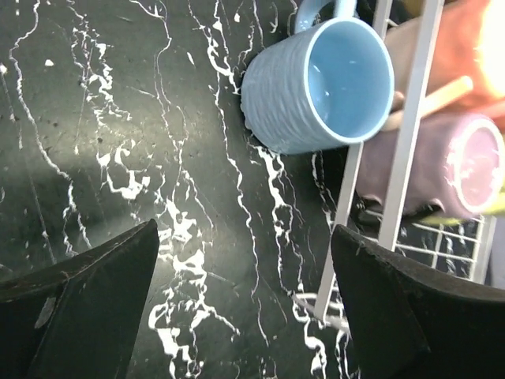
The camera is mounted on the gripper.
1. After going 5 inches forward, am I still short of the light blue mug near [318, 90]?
yes
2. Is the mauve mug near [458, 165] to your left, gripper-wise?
no
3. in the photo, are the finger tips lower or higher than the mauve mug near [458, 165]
lower
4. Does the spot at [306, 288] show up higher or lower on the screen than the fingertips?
lower
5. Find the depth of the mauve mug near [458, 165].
8.5 inches
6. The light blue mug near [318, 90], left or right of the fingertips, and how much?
2.8 inches right
